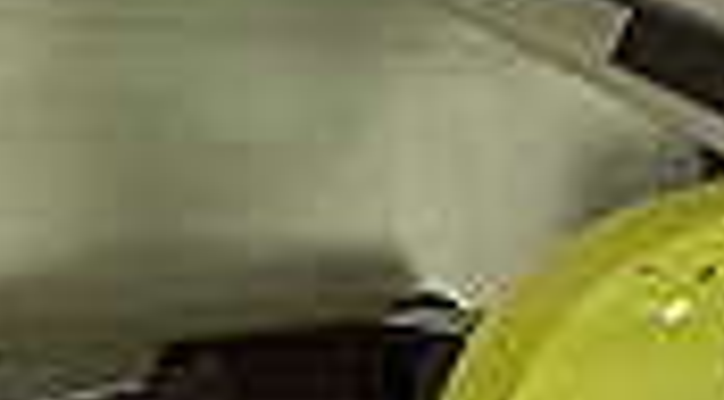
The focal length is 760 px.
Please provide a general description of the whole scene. The photo is a blurry close view of a pale, greyish-green surface with soft shadows across it. A glossy yellow, rounded object is partly visible at the lower right, and a dark object lies along the bottom edge. Another dark piece appears in the upper right corner.
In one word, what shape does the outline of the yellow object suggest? Round
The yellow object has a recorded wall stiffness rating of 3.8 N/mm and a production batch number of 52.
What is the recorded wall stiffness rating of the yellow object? The recorded wall stiffness rating of the yellow object is 3.8 N/mm.
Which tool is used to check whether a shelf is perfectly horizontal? A spirit level
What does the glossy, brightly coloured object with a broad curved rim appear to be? A bowl, seen only in part
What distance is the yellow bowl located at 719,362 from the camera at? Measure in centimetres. 19.3
